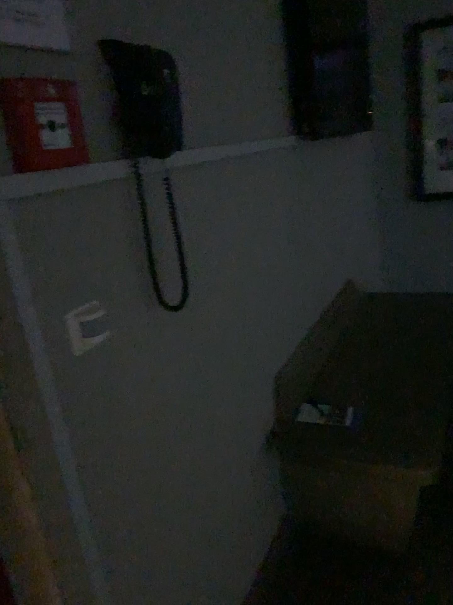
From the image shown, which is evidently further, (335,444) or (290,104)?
(290,104)

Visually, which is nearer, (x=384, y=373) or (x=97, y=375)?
(x=97, y=375)

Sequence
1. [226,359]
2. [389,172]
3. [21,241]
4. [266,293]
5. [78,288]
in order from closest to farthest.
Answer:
[21,241] → [78,288] → [226,359] → [266,293] → [389,172]

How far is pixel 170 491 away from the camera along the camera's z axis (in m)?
1.21

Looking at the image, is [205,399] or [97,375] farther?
[205,399]

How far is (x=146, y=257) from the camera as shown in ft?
3.54

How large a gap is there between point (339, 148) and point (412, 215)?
903 millimetres

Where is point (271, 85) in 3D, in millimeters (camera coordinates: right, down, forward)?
(172, -786, 1871)

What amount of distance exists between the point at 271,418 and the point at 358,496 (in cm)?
40

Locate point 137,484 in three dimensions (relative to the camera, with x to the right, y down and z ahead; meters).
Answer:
(-0.19, 0.41, 1.10)

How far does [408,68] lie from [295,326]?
2.17 metres

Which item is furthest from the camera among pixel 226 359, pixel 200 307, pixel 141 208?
pixel 226 359

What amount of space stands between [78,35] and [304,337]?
1671mm

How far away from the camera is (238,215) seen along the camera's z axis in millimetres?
1610

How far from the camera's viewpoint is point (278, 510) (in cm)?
187

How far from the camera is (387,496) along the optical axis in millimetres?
1746

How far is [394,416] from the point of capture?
5.63 ft

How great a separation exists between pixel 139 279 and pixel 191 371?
1.20 feet

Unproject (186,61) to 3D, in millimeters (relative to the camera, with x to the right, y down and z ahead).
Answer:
(-101, -604, 1292)

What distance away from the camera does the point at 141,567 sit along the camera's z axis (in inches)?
43.5

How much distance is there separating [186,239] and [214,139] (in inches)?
14.6

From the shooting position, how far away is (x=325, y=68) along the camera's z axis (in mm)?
2346

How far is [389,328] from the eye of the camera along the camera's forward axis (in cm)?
246
